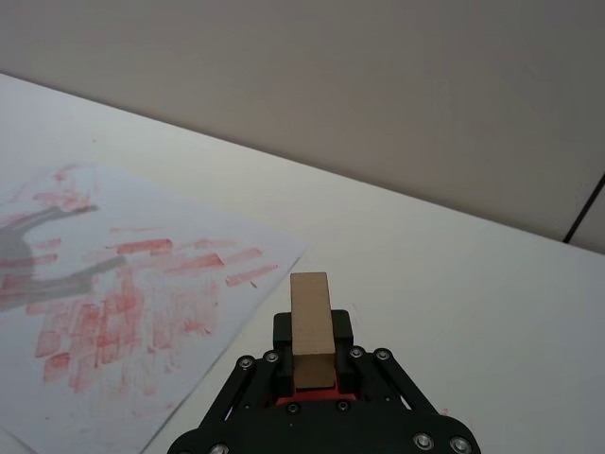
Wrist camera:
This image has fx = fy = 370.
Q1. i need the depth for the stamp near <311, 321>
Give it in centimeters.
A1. 15.6 cm

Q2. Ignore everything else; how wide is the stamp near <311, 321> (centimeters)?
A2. 1.7 cm

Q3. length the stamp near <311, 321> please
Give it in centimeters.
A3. 4.9 cm

